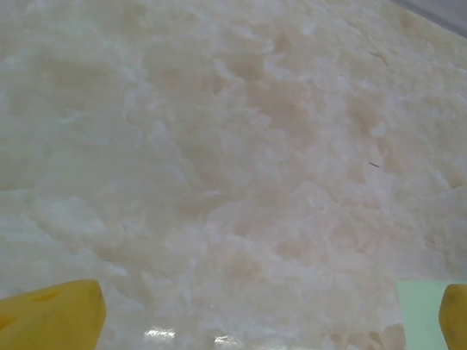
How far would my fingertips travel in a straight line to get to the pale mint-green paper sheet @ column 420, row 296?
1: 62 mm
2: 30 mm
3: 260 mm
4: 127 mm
3: 260 mm
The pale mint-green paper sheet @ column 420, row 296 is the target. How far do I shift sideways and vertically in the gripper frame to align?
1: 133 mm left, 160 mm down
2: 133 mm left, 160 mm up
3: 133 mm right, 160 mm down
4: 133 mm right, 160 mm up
3: 133 mm right, 160 mm down
